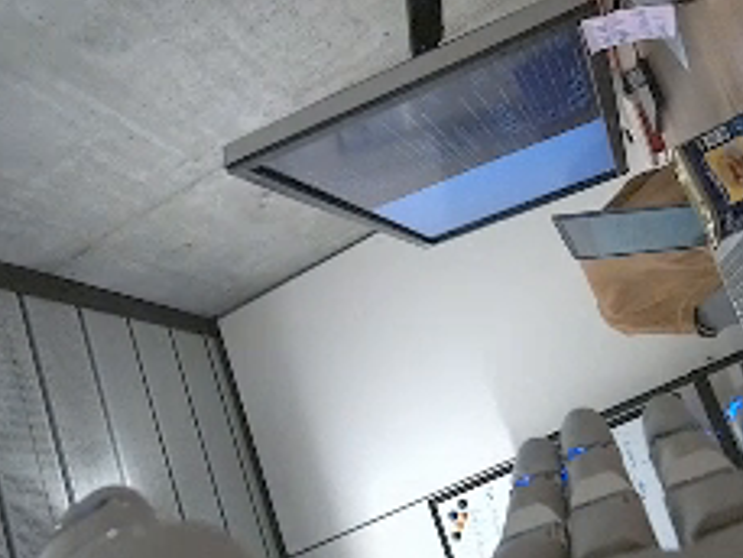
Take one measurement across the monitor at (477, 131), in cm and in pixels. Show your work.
Actual size ≈ 36.7 cm
Edges: (310, 203), (609, 75)
Size in pixels = √((609 - 310)² + (203 - 75)²) = 325 px
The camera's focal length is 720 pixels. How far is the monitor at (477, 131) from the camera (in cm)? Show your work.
Depth = focal length · actual size / size in pixels = 720 · 36.7 / 325 = 81.3 cm
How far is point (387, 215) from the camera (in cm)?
102.9
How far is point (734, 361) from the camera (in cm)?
201.0
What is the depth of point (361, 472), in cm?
246.6
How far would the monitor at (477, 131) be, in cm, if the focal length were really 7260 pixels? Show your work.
Depth = focal length · actual size / size in pixels = 7260 · 36.7 / 325 = 819.8 cm
